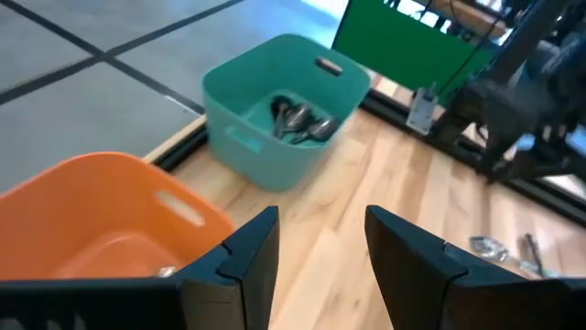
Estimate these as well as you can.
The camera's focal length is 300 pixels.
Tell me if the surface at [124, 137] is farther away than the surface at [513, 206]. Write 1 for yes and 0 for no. 1
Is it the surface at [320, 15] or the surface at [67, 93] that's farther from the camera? the surface at [320, 15]
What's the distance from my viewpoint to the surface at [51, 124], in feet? ~4.4 feet
